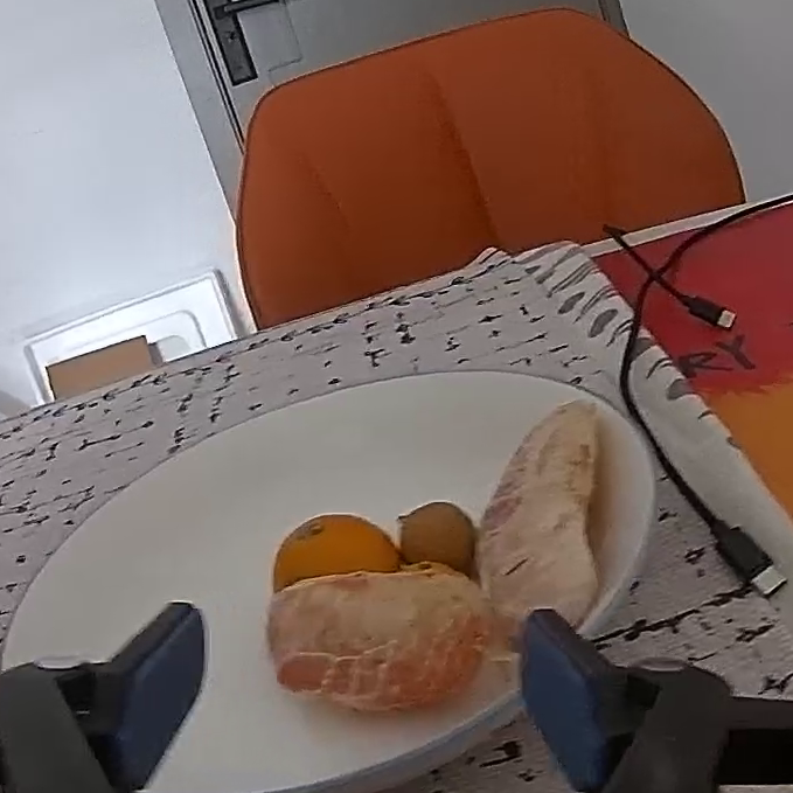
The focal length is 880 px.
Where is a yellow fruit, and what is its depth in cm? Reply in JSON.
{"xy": [335, 542], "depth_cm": 25.6}
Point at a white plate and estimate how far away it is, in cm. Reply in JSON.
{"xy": [193, 531], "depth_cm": 32.4}
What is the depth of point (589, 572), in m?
0.213
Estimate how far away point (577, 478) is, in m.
0.245
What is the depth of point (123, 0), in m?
1.579
